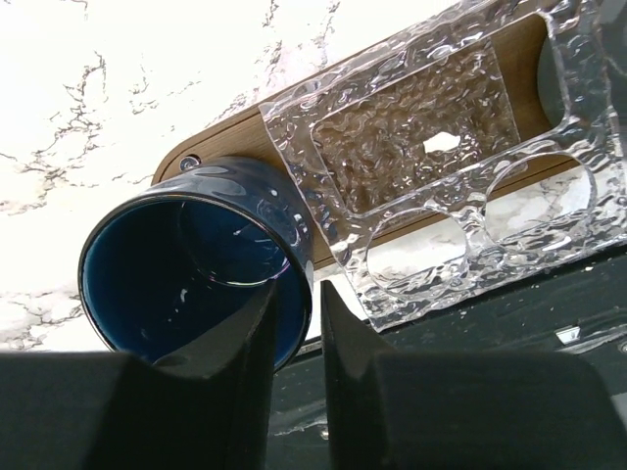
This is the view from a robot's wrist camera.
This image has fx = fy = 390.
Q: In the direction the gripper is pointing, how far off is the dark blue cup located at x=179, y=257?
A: I'd say 4.8 cm.
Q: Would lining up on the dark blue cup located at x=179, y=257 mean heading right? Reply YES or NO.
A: NO.
